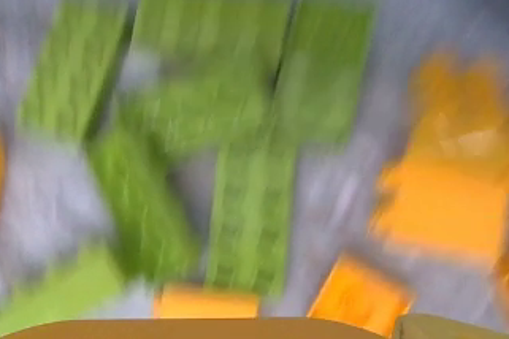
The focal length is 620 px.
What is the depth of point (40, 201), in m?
0.279
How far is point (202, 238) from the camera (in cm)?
26.3
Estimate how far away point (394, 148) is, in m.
0.256
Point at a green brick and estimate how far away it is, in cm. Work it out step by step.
Location: (81, 49)
Edge pixels: (50, 137), (101, 2)
Size in pixels = sqrt((101 - 50)^2 + (137 - 2)^2) = 144 px
Real size ≈ 6.2 cm
Depth = focal length * real size / size in pixels = 620 * 6.2 / 144 = 26.7 cm
